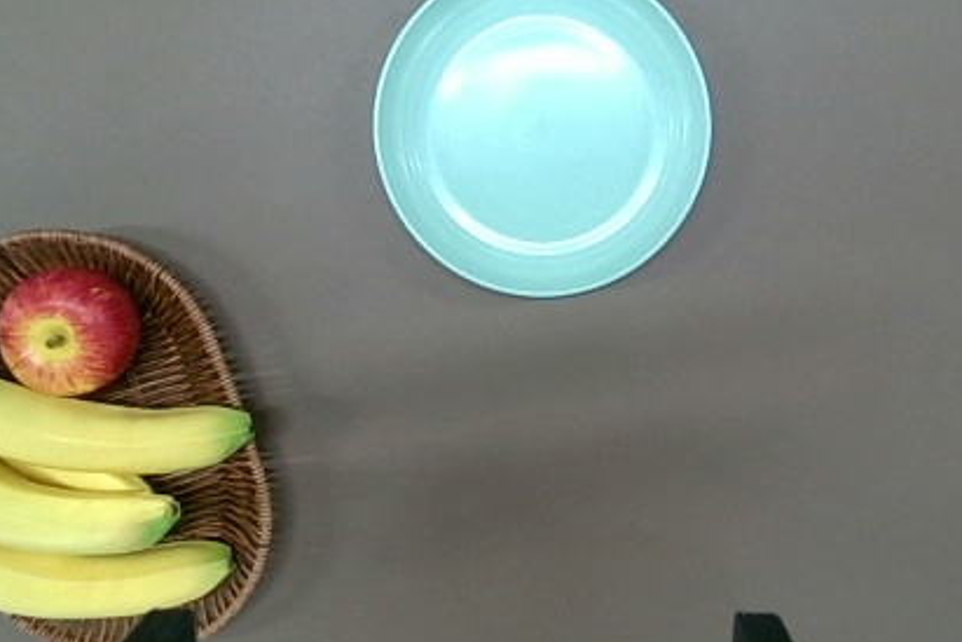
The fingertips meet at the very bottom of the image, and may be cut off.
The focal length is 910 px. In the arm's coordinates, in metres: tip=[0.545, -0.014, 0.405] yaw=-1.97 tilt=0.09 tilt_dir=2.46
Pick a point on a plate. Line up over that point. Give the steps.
Plate: pixel (541, 127)
Spot straight below the gripper: (523, 278)
Gap right in the picture ≈ 0.012 m
Gap up in the picture ≈ 0.090 m
Picture right, in the arm's axes = (cos(yaw), sin(yaw)) = (cos(-1.97), sin(-1.97)) = (-0.389, -0.921)
Picture up, in the arm's axes = (-sin(yaw), cos(yaw)) = (0.921, -0.389)
Move = gap right × picture right + gap up × picture up = 0.012 × (-0.389, -0.921) + 0.090 × (0.921, -0.389) = (0.078, -0.046) m
Goal = tip + move = (0.545, -0.014) + (0.078, -0.046) = (0.623, -0.060) m
Length of the move = √(0.078² + (-0.046)²) = 0.091 m
Lined up to begin with (within 0.02 m)? 0.091 ≥ 0.02, so no
